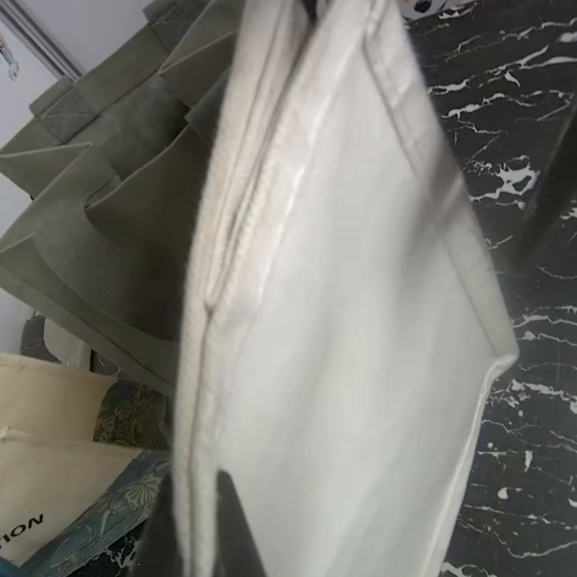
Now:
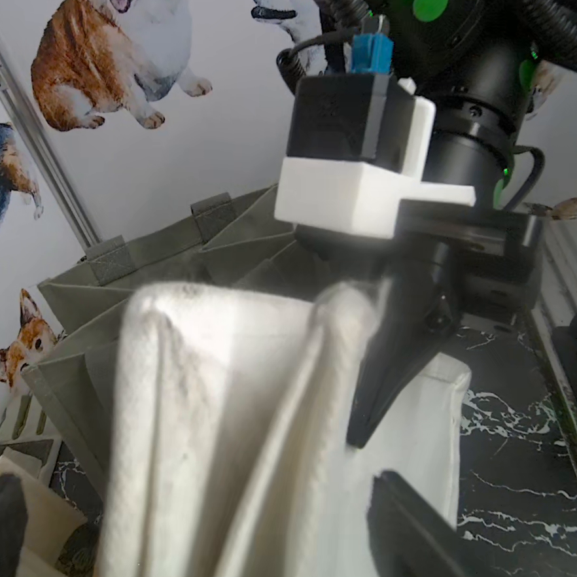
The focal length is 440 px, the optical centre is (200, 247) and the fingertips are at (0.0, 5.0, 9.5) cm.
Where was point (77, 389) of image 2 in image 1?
[45, 273]
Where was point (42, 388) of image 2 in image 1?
[7, 279]
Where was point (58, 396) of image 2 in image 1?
[30, 283]
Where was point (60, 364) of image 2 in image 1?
[14, 250]
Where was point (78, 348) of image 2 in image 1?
[30, 229]
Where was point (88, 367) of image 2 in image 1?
[40, 251]
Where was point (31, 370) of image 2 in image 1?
out of view
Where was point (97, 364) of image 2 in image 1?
[51, 243]
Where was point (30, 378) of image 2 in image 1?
out of view
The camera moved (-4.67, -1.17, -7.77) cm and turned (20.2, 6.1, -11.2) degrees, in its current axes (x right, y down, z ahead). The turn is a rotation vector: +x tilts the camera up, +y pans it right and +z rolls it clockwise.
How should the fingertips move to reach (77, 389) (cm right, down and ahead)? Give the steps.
In image 1: (45, 273)
Lens distortion: small
Corrected for the turn = (45, 273) rotated by (-20.2, -6.1, 11.2) degrees = (-43, 402)
Disparity in x = -43 - 77 = -120 px
Pixels from centre = -43 - 200 = -243 px
Depth = (focal length · move right - pixels from centre · move ahead) / disparity = (440 · (-4.67) - (-243) · (-7.77)) / (-120) = (-2054.8 - 1888.11) / (-120) = -3942.91 / (-120) = 32.9 cm
Right of the camera ≈ -9.1 cm
Down from the camera ≈ 9.9 cm
From the fingertips = (right, down, depth) - fingertips = (-9.1, 9.9, 32.9) - (0.0, 5.0, 9.5) = (-9.1, 4.9, 23.4) cm
Between the fingers? no
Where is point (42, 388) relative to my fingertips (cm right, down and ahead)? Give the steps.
In image 1: (7, 279)
Lens distortion: small
Corrected for the turn = (7, 279) rotated by (-20.2, -6.1, 11.2) degrees = (-90, 401)
Disparity in x = -90 - 42 = -132 px
Pixels from centre = -90 - 200 = -290 px
Depth = (focal length · move right - pixels from centre · move ahead) / disparity = (440 · (-4.67) - (-290) · (-7.77)) / (-132) = (-2054.8 - 2253.3) / (-132) = -4308.1 / (-132) = 32.6 cm
Right of the camera ≈ -11.7 cm
Down from the camera ≈ 9.8 cm
From the fingertips = (right, down, depth) - fingertips = (-11.7, 9.8, 32.6) - (0.0, 5.0, 9.5) = (-11.7, 4.8, 23.1) cm
Between the fingers? no
